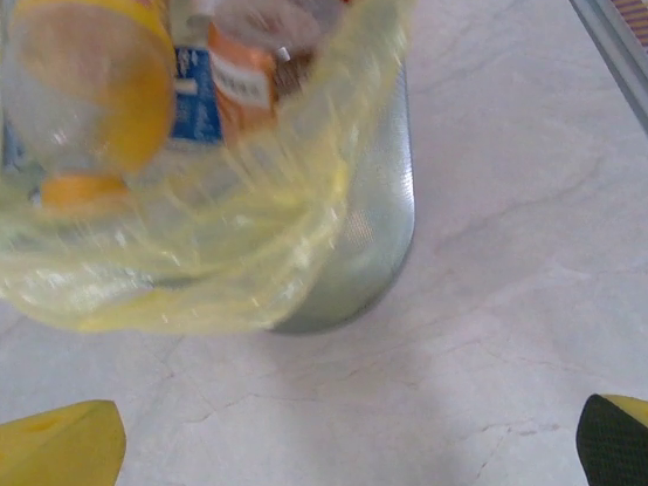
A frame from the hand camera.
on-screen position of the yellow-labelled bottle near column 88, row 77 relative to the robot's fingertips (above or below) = above
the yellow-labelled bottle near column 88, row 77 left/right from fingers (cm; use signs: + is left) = 9.8
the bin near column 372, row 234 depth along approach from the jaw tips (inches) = 8.3
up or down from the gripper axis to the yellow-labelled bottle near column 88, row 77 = up
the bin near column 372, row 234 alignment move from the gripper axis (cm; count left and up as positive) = (-1.7, -5.4)
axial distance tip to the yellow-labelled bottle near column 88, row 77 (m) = 0.114
